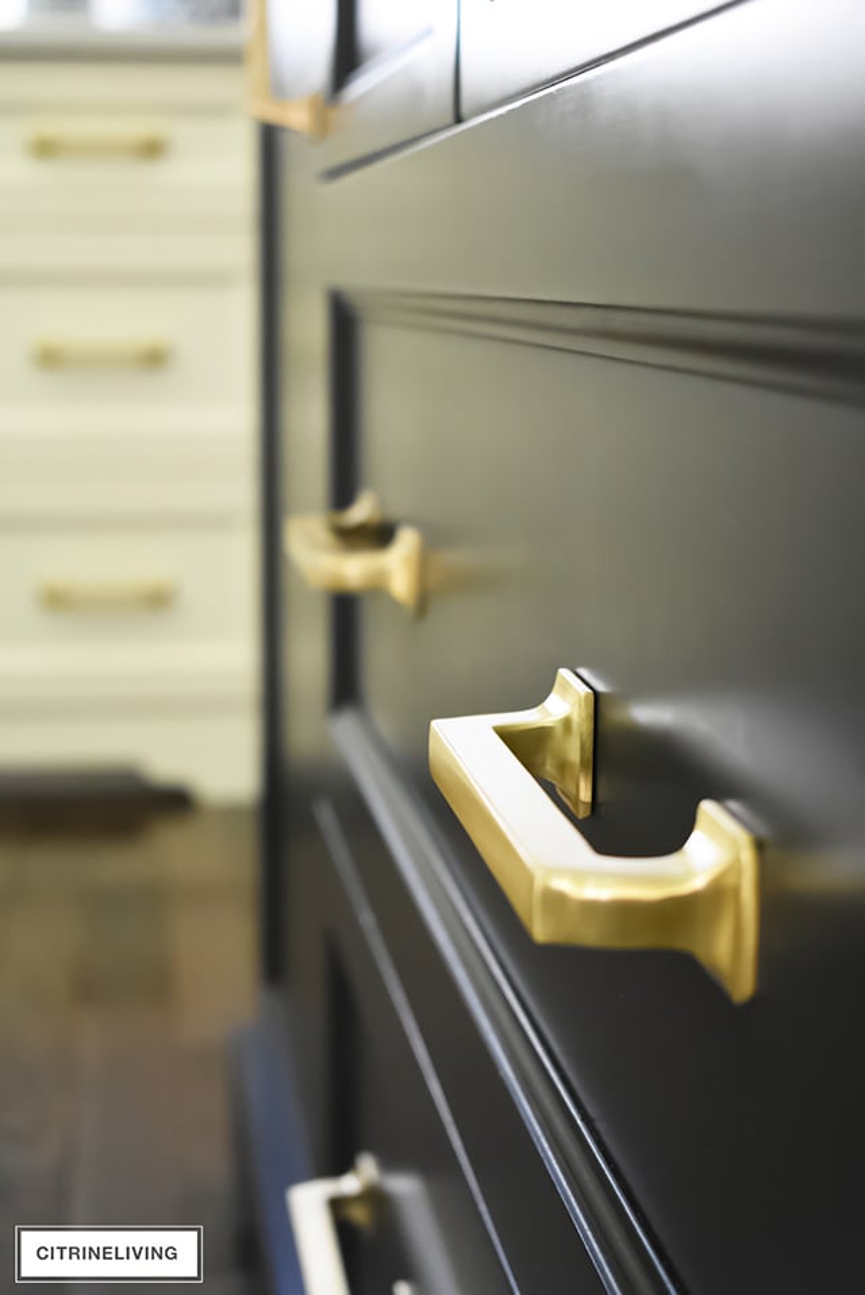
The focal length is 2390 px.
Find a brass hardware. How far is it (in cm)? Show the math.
Pixel: (568, 862)
Opposite edges: (433, 724), (754, 964)
Size in the image = √((754 − 433)² + (964 − 724)²) = 401 px
Actual size ≈ 8.0 cm
Depth = focal length × actual size ÷ size in the image = 2390 × 8.0 ÷ 401 = 47.7 cm
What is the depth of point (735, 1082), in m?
0.48
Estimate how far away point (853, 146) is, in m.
0.44
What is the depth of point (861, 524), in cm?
44.3
